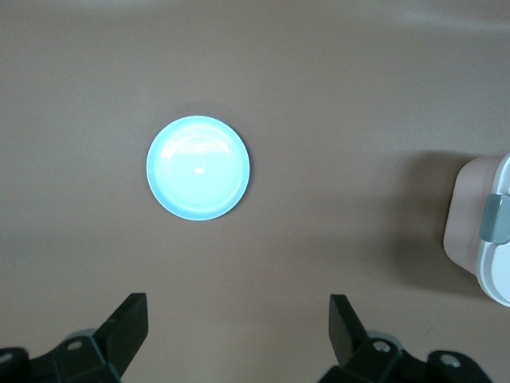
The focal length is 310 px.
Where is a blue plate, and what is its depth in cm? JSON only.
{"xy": [197, 159], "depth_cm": 55.8}
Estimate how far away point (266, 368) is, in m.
0.599
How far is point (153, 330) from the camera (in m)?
0.598
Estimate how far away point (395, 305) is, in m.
0.579
